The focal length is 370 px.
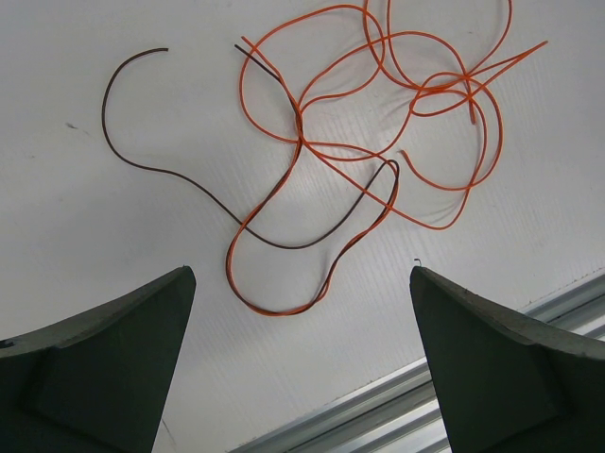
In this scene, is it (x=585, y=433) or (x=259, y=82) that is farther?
(x=259, y=82)

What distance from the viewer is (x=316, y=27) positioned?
25.8 cm

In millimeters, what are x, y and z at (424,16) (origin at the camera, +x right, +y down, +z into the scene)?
(87, -157, 267)

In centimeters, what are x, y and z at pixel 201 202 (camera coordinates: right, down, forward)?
(-7.3, -2.1, 26.5)

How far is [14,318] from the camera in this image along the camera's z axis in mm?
258

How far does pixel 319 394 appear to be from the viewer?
30.0cm

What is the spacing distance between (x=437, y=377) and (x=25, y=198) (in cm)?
27.5

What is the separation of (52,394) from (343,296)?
23.6cm

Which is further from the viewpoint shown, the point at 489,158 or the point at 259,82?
the point at 489,158

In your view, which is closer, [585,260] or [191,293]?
[191,293]

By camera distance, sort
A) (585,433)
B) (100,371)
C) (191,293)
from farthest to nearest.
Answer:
(191,293)
(100,371)
(585,433)

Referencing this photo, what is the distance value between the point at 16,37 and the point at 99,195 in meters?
0.110

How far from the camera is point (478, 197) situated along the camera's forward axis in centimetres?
29.3

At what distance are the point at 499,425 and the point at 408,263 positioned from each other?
21.6 cm

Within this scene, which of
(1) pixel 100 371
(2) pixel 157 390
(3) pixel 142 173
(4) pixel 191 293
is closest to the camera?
(1) pixel 100 371

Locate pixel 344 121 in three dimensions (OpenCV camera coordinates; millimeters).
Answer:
(29, -81, 270)

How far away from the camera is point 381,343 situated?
0.987ft

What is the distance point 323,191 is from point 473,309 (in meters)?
0.188

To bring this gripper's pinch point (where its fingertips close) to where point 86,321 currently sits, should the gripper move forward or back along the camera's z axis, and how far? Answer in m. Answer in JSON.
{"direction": "back", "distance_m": 0.060}

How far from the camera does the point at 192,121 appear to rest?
0.256 meters

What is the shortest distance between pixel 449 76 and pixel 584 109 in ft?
0.392

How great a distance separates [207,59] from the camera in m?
0.252

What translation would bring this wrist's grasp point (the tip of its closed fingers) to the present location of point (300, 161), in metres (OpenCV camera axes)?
(-0.002, -0.068, 0.120)

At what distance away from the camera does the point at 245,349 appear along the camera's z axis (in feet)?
0.935

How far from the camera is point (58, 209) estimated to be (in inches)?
9.93

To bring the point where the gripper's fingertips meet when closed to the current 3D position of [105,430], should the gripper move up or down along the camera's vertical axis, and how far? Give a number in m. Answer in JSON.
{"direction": "down", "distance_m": 0.029}

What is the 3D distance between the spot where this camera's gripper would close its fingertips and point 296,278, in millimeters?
134
